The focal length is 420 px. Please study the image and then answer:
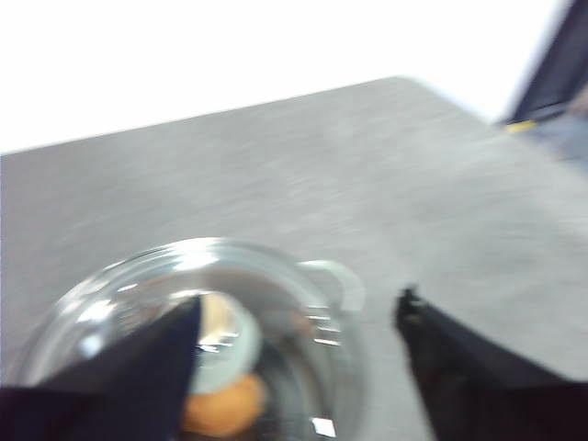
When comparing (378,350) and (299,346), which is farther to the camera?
(378,350)

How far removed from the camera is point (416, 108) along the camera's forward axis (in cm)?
92.5

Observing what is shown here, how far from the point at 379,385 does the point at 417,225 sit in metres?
0.28

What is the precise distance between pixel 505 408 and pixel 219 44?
75.5 cm

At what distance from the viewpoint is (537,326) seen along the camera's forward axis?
53.3cm

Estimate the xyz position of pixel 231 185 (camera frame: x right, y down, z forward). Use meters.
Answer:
(-0.110, -0.057, 0.657)

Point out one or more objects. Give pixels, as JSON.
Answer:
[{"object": "lid", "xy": [277, 294]}]

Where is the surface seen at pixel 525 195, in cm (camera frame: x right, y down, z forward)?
(39.5, -4.6, 74.0)

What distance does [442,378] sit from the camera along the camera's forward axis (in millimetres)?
100

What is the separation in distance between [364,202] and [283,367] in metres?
0.34

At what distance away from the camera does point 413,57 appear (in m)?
1.04

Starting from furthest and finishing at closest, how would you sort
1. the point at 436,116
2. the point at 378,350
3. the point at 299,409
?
the point at 436,116, the point at 378,350, the point at 299,409

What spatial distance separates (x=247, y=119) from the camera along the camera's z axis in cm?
80.5

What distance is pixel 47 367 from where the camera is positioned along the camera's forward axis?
0.948 ft

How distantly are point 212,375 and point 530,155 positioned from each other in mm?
806

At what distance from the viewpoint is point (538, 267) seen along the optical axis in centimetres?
61.1

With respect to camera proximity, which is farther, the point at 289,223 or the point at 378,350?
the point at 289,223

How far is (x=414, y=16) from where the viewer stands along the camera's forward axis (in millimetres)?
950
